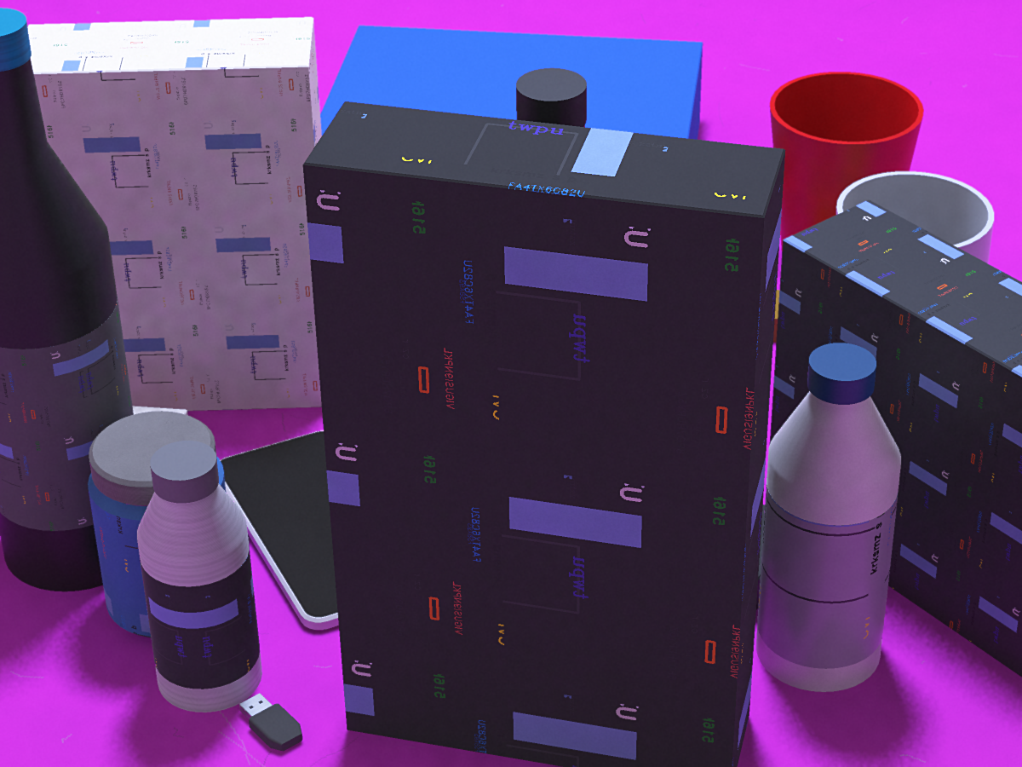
<question>The bottle seen at (828,529) — depth? Give it in cm. Leave out the unit.</question>
<answer>101.9</answer>
<question>the depth at the USB stick seen at (272,723)? Give it in cm. Leave out the unit.</question>
<answer>105.4</answer>
<question>Tell me the distance from the viewpoint to the box seen at (544,430). Give it in cm. Leave out the unit.</question>
<answer>92.8</answer>
<question>Estimate the camera's range to the spot at pixel (992,476). Give it in cm. Leave out the unit.</question>
<answer>104.4</answer>
<question>What's the range from the camera to the spot at pixel (363,676)? Give it in cm. Leave out the unit.</question>
<answer>103.6</answer>
<question>whats closer to the camera the spot at pixel (289,259) or the spot at pixel (627,251)</question>
<answer>spot at pixel (627,251)</answer>
<question>Please tell me the depth of the spot at pixel (588,121) as seen from the camera. Give it in cm. Leave out the unit.</question>
<answer>141.6</answer>
